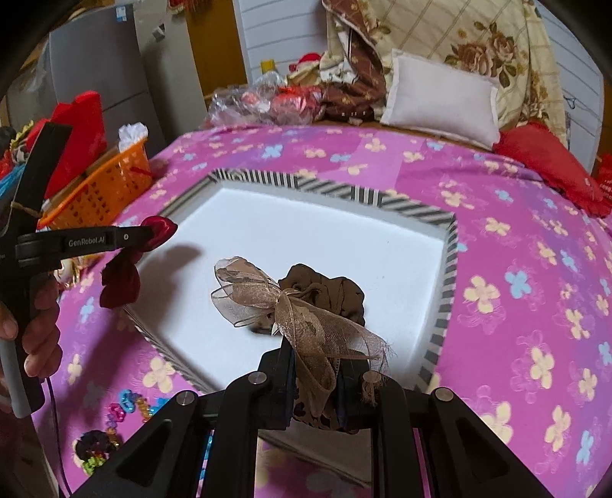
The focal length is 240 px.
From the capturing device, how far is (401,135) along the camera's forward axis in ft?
1.46

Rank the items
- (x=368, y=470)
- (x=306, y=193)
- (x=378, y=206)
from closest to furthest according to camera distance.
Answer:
1. (x=368, y=470)
2. (x=378, y=206)
3. (x=306, y=193)

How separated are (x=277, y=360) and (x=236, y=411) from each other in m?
0.03

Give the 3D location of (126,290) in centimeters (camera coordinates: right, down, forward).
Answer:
(-16.1, 1.7, 16.3)

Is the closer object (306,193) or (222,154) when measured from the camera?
(306,193)

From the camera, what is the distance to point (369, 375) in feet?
0.25

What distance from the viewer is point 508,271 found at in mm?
184

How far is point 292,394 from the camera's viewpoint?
0.244ft

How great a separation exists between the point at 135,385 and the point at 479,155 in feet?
2.10

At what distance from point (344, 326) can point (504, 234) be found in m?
0.27

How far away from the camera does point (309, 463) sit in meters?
0.11

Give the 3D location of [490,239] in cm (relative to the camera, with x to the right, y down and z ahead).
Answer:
(21.4, -3.8, 21.5)

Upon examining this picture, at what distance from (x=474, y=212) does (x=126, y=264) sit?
40.2 cm

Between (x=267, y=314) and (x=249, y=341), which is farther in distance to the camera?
(x=249, y=341)

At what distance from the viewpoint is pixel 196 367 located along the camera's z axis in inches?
6.33

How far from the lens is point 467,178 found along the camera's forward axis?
30.2 centimetres

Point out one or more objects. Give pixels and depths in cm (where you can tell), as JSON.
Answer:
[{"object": "sheer beige ribbon bow", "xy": [268, 303], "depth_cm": 12.3}, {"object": "white tray", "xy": [344, 245], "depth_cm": 22.6}, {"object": "red cushion", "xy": [555, 172]}, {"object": "brown pouch", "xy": [325, 291], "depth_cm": 13.6}, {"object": "white pillow", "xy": [444, 92], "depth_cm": 50.3}]

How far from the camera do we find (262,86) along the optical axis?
0.68 meters
